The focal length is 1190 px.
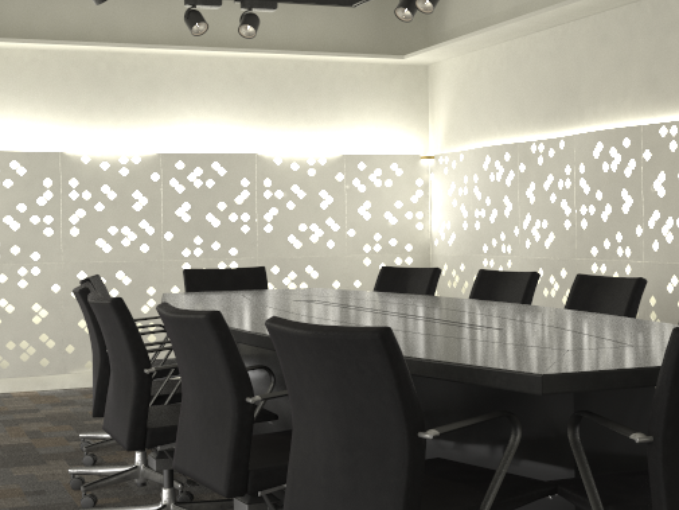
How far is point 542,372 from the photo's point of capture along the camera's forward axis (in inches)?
92.4

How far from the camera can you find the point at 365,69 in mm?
7841

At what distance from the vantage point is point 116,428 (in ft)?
11.9

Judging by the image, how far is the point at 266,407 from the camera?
4193mm

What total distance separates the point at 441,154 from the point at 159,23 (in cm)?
197

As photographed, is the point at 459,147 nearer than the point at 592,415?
No

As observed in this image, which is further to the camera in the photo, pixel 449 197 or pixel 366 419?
pixel 449 197

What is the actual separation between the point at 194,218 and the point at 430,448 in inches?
174

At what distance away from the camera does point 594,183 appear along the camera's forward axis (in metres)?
6.01

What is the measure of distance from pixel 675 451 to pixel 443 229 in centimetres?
547

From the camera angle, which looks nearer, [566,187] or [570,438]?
[570,438]

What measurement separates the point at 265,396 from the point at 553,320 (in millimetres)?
1095

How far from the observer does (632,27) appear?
19.0 ft

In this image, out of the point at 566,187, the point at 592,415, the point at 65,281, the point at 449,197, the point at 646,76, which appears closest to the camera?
the point at 592,415

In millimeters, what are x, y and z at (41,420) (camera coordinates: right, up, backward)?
(-1489, -825, -6014)

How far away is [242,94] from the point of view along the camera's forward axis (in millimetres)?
7549

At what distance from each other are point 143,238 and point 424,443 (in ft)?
16.6

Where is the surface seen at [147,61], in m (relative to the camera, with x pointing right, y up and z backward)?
(-1.18, 1.19, -7.33)

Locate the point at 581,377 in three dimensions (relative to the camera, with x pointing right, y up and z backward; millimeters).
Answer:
(477, -241, -2342)

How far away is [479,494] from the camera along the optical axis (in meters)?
2.51

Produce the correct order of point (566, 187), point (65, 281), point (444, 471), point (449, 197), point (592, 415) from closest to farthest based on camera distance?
point (592, 415) → point (444, 471) → point (566, 187) → point (65, 281) → point (449, 197)

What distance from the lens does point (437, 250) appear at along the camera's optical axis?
7740 mm

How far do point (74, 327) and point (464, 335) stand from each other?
4361 mm
